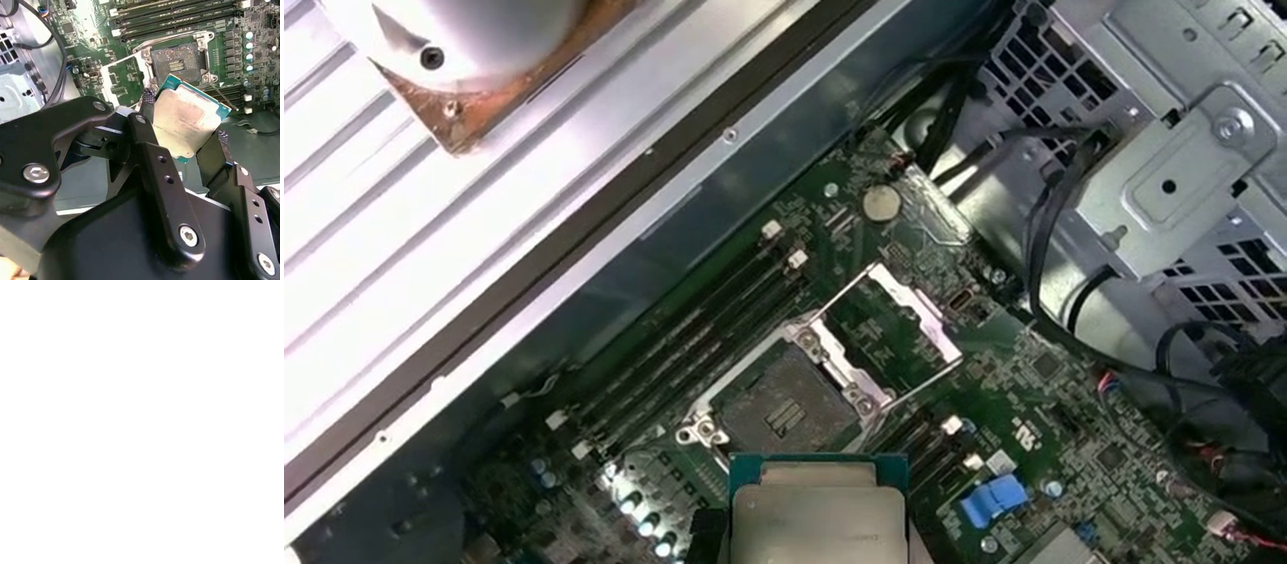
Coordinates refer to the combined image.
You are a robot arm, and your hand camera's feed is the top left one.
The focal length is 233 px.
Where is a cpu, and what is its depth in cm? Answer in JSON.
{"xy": [183, 133], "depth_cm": 14.5}
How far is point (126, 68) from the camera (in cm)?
30.7
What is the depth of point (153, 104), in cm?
13.2
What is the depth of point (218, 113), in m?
0.142
